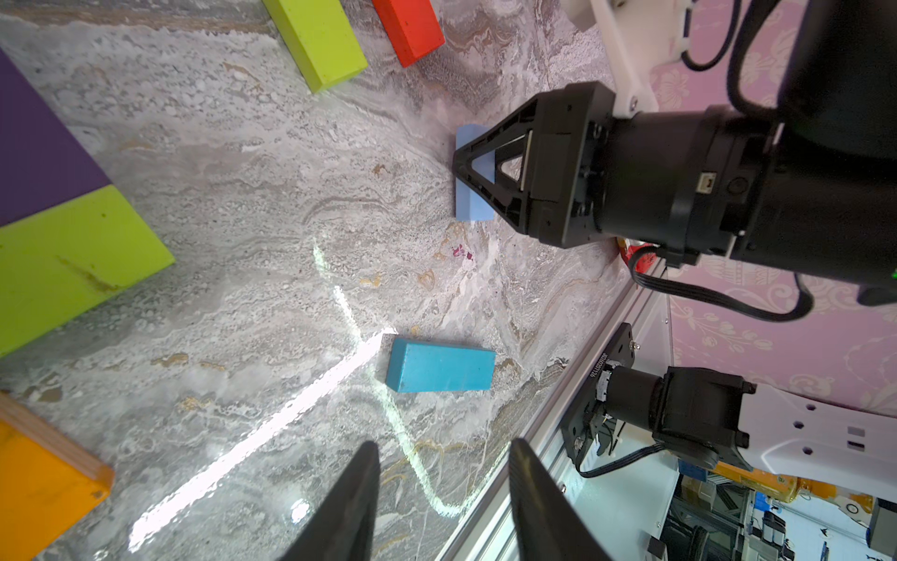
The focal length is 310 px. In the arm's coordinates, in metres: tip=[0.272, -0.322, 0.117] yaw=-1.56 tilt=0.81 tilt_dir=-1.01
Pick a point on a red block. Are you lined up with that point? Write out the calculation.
Red block: at (409, 20)
Going straight down, the gripper lands at: (317, 362)
Error right in the image ≈ 0.051 m
Error up in the image ≈ 0.180 m
Image right, in the arm's axes = (cos(yaw), sin(yaw)) = (cos(-1.56), sin(-1.56)) = (0.011, -1.000)
Image up, in the arm's axes = (-sin(yaw), cos(yaw)) = (1.000, 0.011)
Move = error right × image right + error up × image up = 0.051 × (0.011, -1.000) + 0.180 × (1.000, 0.011) = (0.181, -0.049) m
New position = tip + move = (0.272, -0.322) + (0.181, -0.049) = (0.453, -0.371) m
Length of the move = √(0.181² + (-0.049)²) = 0.188 m
Lined up (within 0.02 m)? 0.188 ≥ 0.02, so no
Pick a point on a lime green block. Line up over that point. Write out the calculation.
Lime green block: at (82, 250)
Going straight down, the gripper lands at: (317, 362)
Error right in the image ≈ -0.080 m
Error up in the image ≈ 0.058 m
Image right, in the arm's axes = (cos(yaw), sin(yaw)) = (cos(-1.56), sin(-1.56)) = (0.011, -1.000)
Image up, in the arm's axes = (-sin(yaw), cos(yaw)) = (1.000, 0.011)
Move = error right × image right + error up × image up = -0.080 × (0.011, -1.000) + 0.058 × (1.000, 0.011) = (0.057, 0.081) m
New position = tip + move = (0.272, -0.322) + (0.057, 0.081) = (0.329, -0.241) m
Length of the move = √(0.057² + 0.081²) = 0.099 m
Lined up to begin with (within 0.02 m)? 0.099 ≥ 0.02, so no
